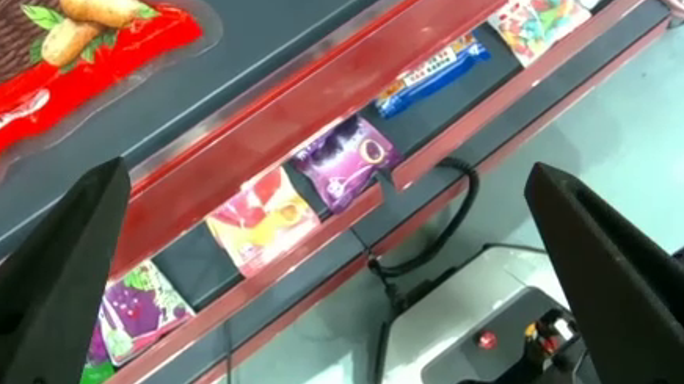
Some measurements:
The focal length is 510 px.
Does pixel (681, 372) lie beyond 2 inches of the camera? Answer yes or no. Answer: yes
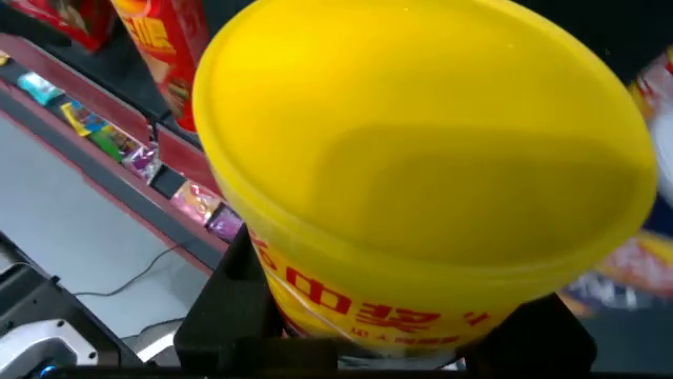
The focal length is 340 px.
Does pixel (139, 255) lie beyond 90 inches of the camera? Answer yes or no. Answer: no
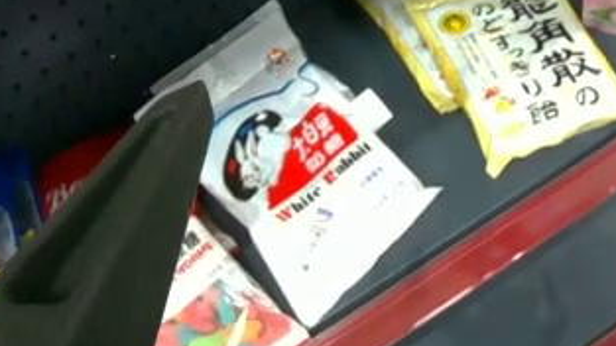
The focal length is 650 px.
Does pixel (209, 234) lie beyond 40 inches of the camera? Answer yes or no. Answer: no
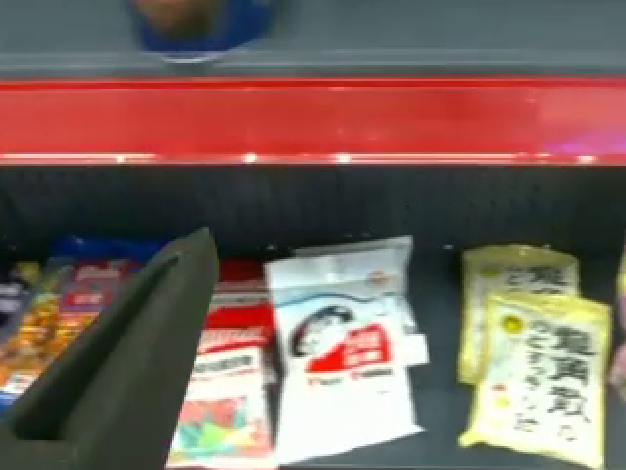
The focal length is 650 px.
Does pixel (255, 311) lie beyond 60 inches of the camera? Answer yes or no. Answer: no
